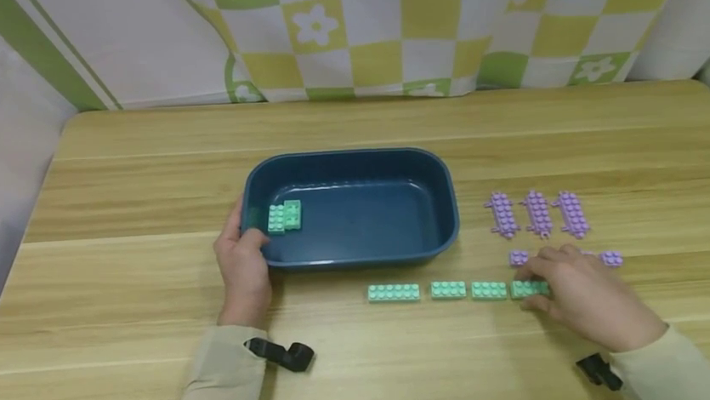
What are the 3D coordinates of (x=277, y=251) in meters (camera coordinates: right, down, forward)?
(-0.097, 0.072, 0.520)

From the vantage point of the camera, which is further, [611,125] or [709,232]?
[611,125]

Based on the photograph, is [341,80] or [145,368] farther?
[341,80]

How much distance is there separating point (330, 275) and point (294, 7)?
361 mm

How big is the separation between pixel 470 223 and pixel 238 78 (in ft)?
1.357

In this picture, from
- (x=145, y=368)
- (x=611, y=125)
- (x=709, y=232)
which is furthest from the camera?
(x=611, y=125)

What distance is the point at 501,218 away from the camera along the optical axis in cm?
50.9

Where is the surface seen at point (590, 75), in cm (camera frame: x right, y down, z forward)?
(36.6, -21.5, 63.1)

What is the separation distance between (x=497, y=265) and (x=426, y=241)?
3.59 inches

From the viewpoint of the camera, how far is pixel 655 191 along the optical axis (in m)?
0.536

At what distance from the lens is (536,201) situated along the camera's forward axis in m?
0.519

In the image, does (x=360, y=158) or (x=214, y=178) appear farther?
(x=214, y=178)

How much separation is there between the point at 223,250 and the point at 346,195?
174 mm

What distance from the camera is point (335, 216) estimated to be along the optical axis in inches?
20.91

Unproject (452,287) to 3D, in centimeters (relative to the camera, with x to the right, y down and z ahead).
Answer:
(11.3, 11.3, 46.4)

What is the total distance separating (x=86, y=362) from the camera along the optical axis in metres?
0.457

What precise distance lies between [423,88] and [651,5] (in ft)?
1.019

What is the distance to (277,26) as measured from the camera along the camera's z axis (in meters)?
0.528

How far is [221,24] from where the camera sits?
532 millimetres

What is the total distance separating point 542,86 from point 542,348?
44.8cm

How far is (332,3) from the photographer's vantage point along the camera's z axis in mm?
519

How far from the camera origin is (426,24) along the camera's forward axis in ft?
1.763

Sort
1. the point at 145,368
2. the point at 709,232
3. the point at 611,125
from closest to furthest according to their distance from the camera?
the point at 145,368 < the point at 709,232 < the point at 611,125
